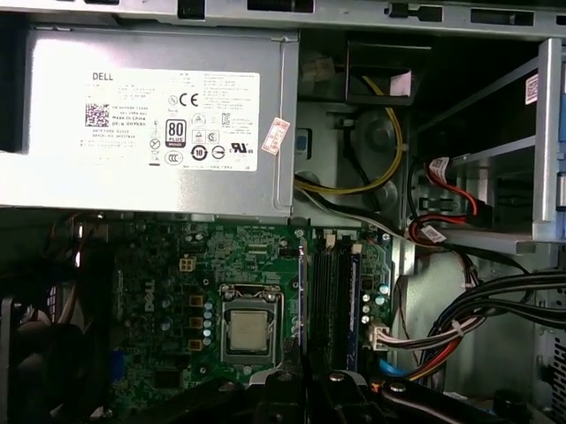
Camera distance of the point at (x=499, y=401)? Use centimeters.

28.8 cm.

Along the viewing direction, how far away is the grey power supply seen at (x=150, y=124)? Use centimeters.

15.0 cm.

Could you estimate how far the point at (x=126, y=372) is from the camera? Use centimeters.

29.2 cm.

